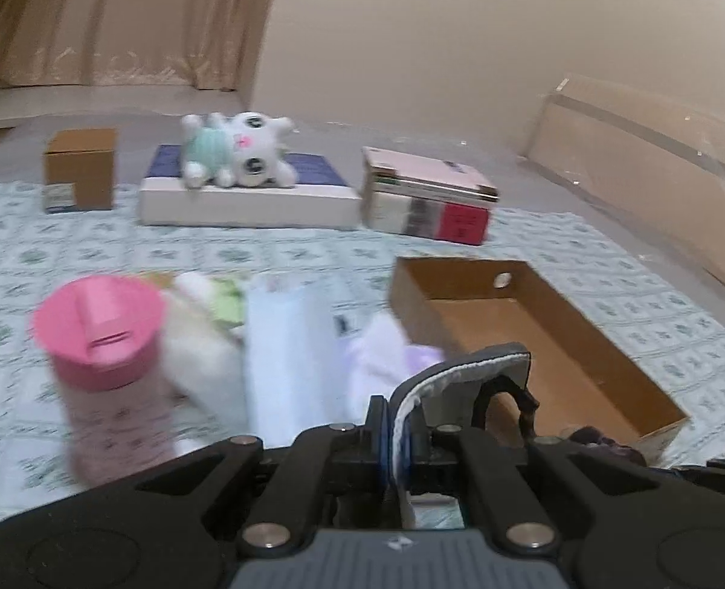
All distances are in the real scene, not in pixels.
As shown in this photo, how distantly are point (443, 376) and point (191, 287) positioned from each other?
1.177ft

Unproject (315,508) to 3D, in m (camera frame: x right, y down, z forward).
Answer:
(-0.008, 0.035, 0.068)

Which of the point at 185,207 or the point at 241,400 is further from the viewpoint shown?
the point at 185,207

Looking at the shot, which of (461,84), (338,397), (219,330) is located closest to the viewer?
(338,397)

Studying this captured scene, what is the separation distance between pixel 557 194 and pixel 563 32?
0.83 meters

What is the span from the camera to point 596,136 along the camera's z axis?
5.017 feet

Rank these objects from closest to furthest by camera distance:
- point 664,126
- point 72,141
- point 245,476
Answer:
point 245,476
point 72,141
point 664,126

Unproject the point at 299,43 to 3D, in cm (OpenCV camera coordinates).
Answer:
(-22.5, -83.7, 133.4)

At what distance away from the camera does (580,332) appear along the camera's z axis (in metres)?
0.52

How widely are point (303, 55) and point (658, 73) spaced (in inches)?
50.78

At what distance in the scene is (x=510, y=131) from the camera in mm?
1777

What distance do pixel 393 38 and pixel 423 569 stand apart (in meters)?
1.66

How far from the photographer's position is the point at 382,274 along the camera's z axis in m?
0.64

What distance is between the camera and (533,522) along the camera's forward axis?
60mm

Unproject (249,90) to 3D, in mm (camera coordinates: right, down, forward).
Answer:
(-415, -727, 1471)

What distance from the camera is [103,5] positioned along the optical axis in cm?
150.9

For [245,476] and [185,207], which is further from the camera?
[185,207]

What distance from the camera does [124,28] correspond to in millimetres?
1619

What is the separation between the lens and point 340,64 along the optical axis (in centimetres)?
141.7

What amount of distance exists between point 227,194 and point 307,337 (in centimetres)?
35.6

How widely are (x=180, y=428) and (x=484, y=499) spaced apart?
33.7 centimetres

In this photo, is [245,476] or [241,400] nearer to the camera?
[245,476]

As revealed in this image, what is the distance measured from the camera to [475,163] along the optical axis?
4.777 feet
